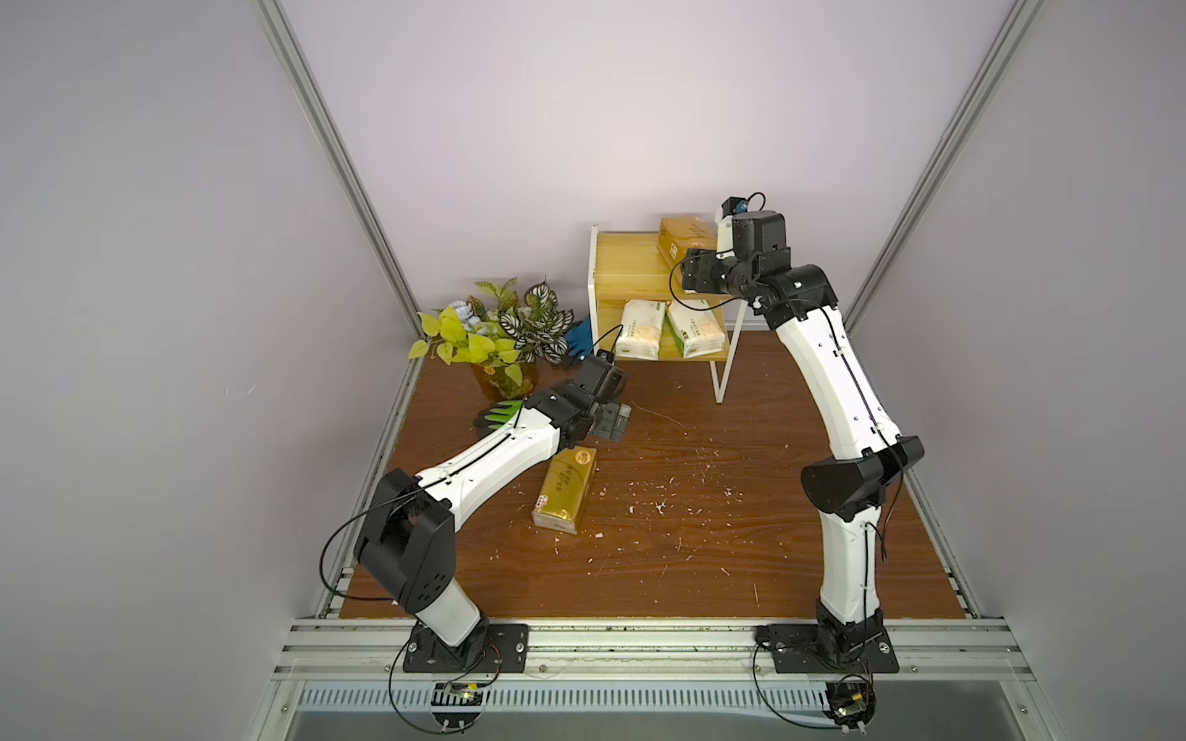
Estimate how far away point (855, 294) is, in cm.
118.0
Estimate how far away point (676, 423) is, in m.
1.041
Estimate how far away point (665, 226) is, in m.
0.844
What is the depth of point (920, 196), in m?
0.942
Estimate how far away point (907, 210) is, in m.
0.978
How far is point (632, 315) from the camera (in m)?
0.959
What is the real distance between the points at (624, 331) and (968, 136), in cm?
74.5
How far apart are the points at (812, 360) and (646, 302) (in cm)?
49.6
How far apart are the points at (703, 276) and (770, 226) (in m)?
0.156
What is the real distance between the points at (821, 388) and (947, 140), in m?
0.688
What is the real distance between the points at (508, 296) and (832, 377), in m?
0.697
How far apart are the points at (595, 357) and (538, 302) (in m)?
0.333
